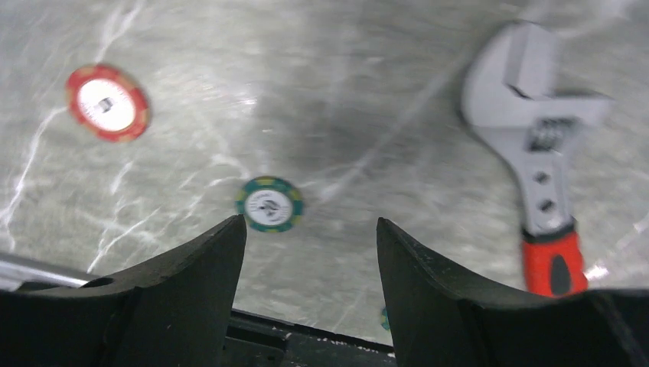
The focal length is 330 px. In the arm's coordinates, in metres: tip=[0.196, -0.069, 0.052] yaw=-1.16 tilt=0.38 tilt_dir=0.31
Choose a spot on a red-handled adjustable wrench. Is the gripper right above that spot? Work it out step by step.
Red-handled adjustable wrench: at (530, 122)
Spot straight below the gripper: (310, 176)
Error right in the picture: about 0.105 m
Error up in the picture: about 0.039 m
Picture right, in the arm's axes = (cos(yaw), sin(yaw)) = (cos(-1.16), sin(-1.16)) = (0.399, -0.917)
Picture up, in the arm's axes = (-sin(yaw), cos(yaw)) = (0.917, 0.399)
Move = error right * picture right + error up * picture up = 0.105 * (0.399, -0.917) + 0.039 * (0.917, 0.399) = (0.078, -0.081) m
Target = tip + move = (0.196, -0.069) + (0.078, -0.081) = (0.274, -0.150) m
Distance to move = sqrt(0.078^2 + (-0.081)^2) = 0.112 m
Lined up (within 0.02 m)? 0.112 >= 0.02, so no
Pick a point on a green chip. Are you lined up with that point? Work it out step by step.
Green chip: at (269, 198)
Spot straight below the gripper: (310, 176)
Error right in the picture: about -0.025 m
Error up in the picture: about -0.014 m
Picture right, in the arm's axes = (cos(yaw), sin(yaw)) = (cos(-1.16), sin(-1.16)) = (0.399, -0.917)
Picture up, in the arm's axes = (-sin(yaw), cos(yaw)) = (0.917, 0.399)
Move = error right * picture right + error up * picture up = -0.025 * (0.399, -0.917) + (-0.014) * (0.917, 0.399) = (-0.023, 0.017) m
Target = tip + move = (0.196, -0.069) + (-0.023, 0.017) = (0.173, -0.052) m
Distance to move = sqrt((-0.023)^2 + 0.017^2) = 0.029 m
Lined up (within 0.02 m)? 0.029 >= 0.02, so no
